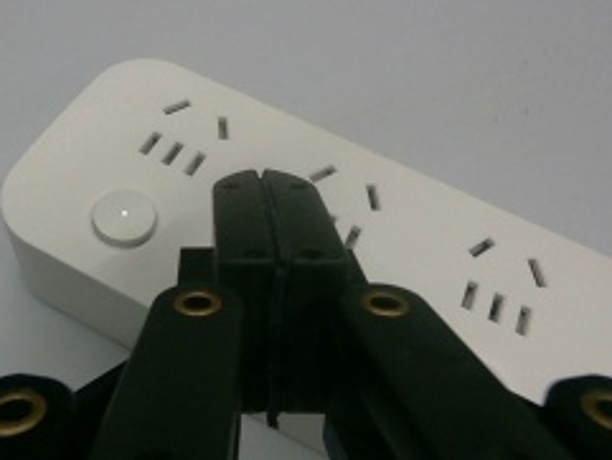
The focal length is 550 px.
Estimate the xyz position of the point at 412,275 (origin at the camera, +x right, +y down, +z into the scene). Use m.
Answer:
(0.024, 0.011, 0.133)

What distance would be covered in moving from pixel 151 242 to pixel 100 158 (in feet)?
0.089

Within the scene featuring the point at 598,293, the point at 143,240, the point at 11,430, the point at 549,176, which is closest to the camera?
the point at 11,430

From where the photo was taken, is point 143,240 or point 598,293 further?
point 598,293

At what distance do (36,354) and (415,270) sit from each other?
0.096 metres

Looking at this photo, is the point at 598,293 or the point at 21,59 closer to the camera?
the point at 598,293

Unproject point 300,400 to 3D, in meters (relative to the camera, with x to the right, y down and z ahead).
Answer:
(-0.001, 0.028, 0.090)

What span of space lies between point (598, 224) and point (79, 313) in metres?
0.165

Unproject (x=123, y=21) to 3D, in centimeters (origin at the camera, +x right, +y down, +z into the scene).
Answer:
(-6.9, -7.9, 20.2)

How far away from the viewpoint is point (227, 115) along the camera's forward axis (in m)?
0.146

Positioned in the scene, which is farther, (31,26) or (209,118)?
(31,26)

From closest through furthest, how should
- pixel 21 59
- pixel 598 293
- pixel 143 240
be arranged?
pixel 143 240
pixel 598 293
pixel 21 59

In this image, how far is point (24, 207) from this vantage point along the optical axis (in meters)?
0.119

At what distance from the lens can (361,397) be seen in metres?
0.073

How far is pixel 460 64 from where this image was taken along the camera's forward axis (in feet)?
0.741

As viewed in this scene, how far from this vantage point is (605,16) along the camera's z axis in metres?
0.263

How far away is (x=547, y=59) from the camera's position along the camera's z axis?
23.8cm

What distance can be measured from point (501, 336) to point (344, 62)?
12.4cm

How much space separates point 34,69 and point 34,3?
0.117ft

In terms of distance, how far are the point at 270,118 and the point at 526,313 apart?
0.079 m

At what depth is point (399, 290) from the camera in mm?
82

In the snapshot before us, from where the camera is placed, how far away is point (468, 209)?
0.147m

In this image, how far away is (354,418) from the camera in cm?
7.7
